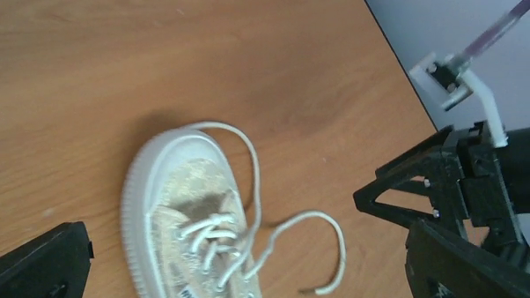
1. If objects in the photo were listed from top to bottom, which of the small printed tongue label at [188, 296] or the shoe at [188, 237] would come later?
the small printed tongue label
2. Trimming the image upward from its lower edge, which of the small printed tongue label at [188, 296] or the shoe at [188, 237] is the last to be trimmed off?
the shoe
